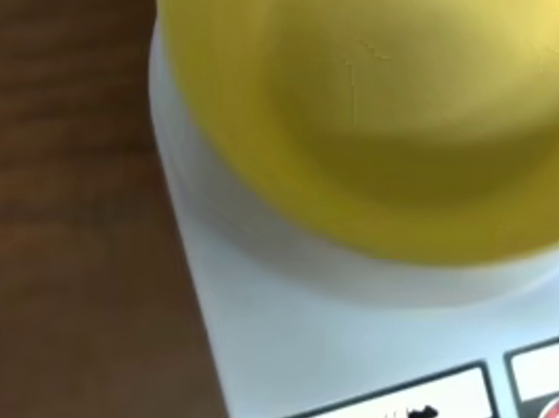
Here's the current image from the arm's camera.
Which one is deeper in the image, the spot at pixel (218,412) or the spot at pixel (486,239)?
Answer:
The spot at pixel (218,412) lies farther out.
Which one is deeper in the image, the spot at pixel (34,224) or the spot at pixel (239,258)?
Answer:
The spot at pixel (34,224) lies farther out.
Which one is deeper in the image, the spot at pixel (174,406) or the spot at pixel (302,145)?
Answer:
The spot at pixel (174,406) lies farther out.
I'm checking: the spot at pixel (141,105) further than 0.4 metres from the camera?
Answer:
no
